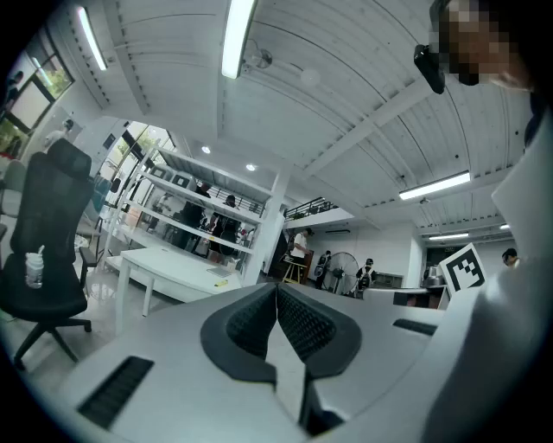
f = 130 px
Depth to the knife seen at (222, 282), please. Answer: Approximately 84.8 centimeters
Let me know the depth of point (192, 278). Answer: Approximately 72.7 centimeters
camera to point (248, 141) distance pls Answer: Approximately 246.9 centimeters
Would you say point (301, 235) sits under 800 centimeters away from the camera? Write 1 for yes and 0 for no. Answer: 1
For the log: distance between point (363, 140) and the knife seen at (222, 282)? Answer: Approximately 255.9 centimeters
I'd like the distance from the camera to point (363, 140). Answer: Approximately 164.1 centimeters
